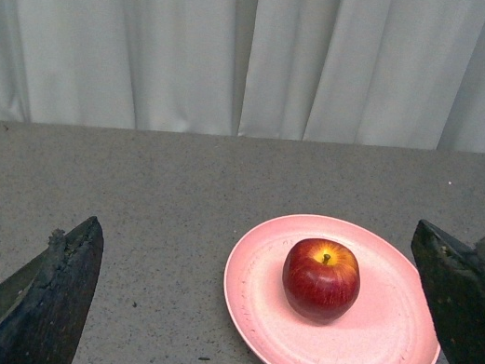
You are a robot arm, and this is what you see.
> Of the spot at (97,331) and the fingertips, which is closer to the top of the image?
the fingertips
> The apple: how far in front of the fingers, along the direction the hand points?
roughly 18.3 centimetres
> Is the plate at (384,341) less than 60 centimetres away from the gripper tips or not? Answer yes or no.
yes
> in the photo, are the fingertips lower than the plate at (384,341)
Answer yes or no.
no
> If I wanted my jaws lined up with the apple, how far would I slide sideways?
right by 8.9 centimetres
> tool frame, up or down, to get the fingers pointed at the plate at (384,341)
down
